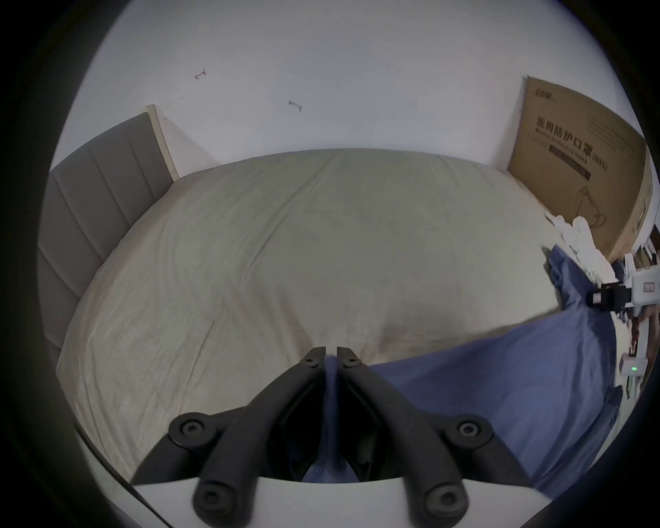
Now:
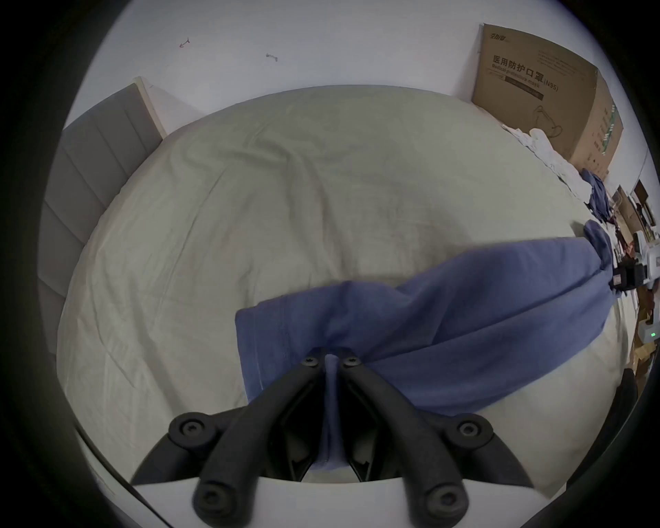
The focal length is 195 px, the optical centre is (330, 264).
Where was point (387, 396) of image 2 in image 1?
on the gripper
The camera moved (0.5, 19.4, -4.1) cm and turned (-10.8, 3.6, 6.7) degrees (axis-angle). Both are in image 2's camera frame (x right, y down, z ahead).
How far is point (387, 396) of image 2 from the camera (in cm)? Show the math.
In image 1: it moves with the camera, so can't triangulate
Depth ≈ 6.1 cm
